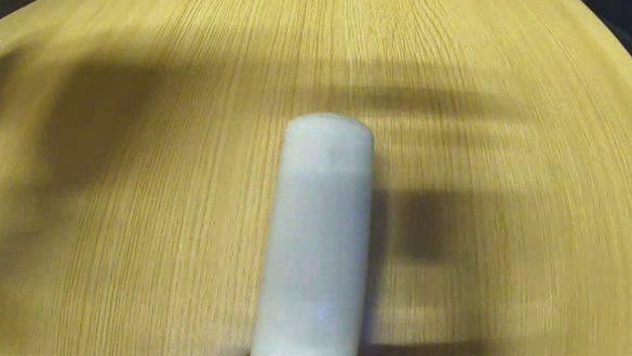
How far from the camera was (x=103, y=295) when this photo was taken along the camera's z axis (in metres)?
0.142

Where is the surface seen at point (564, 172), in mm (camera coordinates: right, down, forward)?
(139, -11, 165)

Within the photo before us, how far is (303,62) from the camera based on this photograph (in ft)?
0.659

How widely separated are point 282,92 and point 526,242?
0.499ft

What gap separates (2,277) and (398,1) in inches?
13.44

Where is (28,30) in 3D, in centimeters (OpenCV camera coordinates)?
(-31.8, -22.1, 27.9)

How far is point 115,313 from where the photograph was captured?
5.45 inches

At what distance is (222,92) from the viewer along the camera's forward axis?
7.64 inches

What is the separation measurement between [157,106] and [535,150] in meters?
0.216

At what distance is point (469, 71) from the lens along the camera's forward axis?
7.72 inches

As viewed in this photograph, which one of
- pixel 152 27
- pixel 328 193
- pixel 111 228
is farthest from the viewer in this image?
pixel 152 27

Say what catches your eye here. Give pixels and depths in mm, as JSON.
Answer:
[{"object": "table", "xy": [513, 197], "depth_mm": 158}, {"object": "broom", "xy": [309, 261], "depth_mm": 105}]

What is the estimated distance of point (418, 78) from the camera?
193mm

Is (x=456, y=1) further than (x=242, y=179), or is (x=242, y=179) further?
(x=456, y=1)

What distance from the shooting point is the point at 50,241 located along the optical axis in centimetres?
15.7

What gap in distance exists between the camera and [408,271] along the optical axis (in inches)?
5.68

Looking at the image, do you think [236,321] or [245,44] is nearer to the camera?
[236,321]

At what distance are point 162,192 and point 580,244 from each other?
8.60 inches
